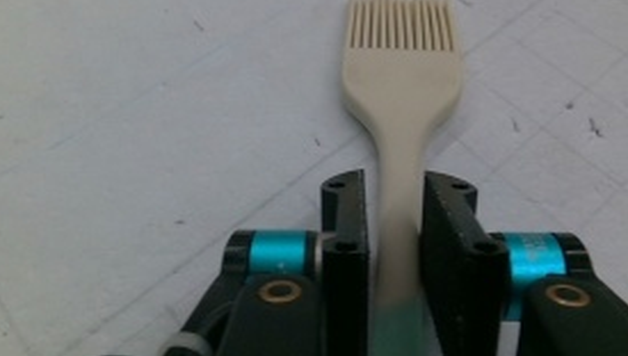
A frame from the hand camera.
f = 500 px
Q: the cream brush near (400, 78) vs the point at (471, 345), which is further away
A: the cream brush near (400, 78)
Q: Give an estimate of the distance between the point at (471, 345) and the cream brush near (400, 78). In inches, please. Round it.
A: approximately 3 inches
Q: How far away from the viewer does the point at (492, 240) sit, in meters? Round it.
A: approximately 0.07 meters
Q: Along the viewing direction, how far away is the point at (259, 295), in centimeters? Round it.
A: approximately 7 centimeters
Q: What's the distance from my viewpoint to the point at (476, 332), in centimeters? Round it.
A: approximately 7 centimeters
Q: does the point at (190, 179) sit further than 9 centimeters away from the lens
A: yes
